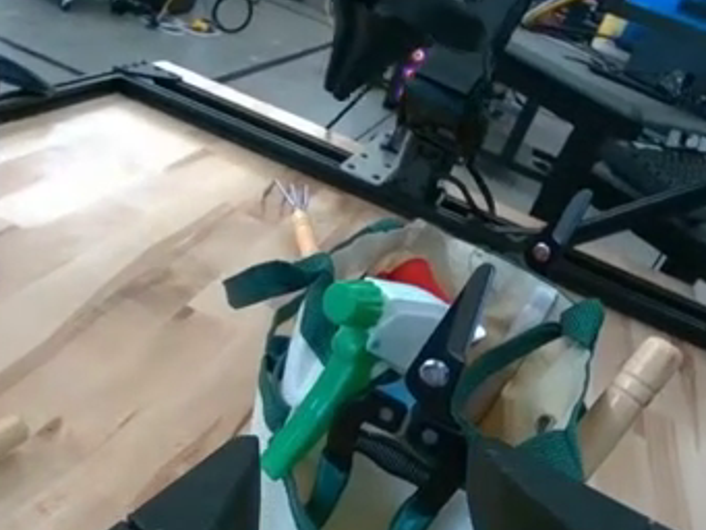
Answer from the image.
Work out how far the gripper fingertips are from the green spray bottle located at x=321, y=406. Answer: roughly 11.6 centimeters
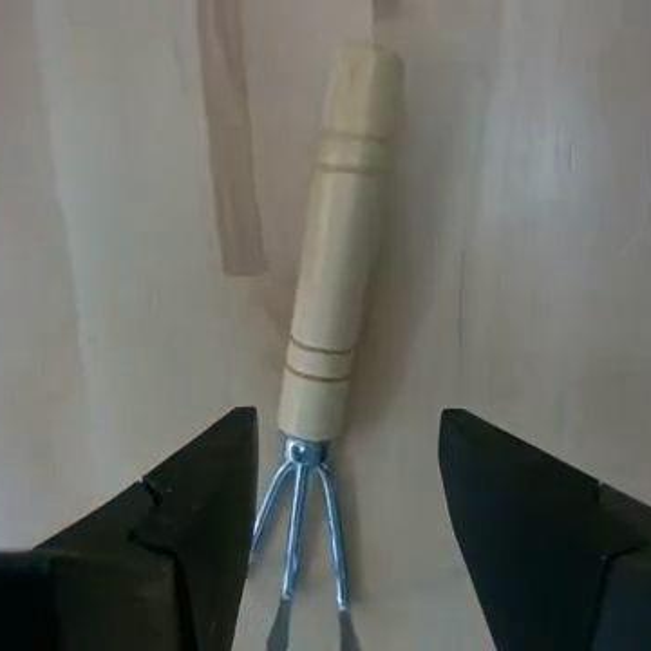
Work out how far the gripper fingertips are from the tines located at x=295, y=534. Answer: roughly 6.5 centimeters
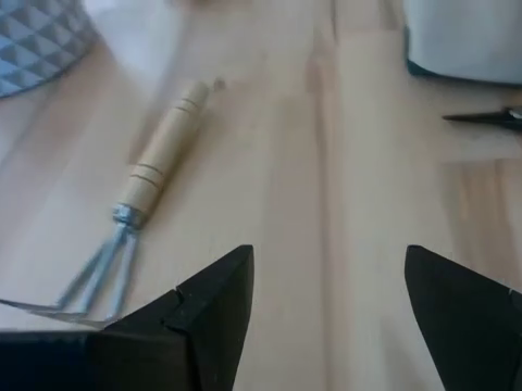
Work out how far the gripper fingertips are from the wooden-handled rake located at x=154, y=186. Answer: roughly 11.9 centimeters
